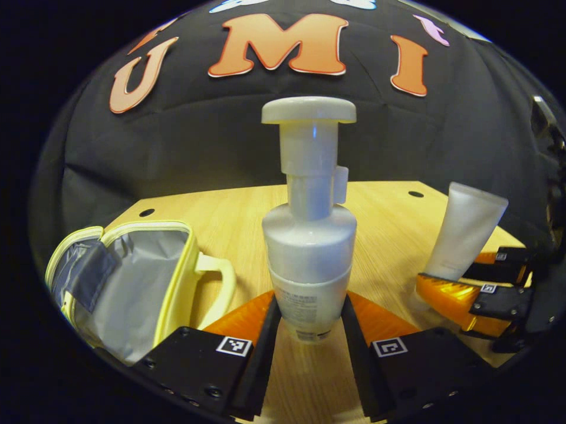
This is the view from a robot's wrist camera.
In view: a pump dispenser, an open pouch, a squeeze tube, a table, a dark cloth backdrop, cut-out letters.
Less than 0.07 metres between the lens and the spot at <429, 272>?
No.
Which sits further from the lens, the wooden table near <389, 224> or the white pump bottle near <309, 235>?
wooden table
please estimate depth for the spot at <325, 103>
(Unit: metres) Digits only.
0.061
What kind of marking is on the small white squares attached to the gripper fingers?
They have black-and-white square patterns like printed coded tags.
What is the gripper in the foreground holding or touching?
A white pump bottle
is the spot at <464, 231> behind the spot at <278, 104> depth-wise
Yes.
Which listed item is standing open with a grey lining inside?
Pouch
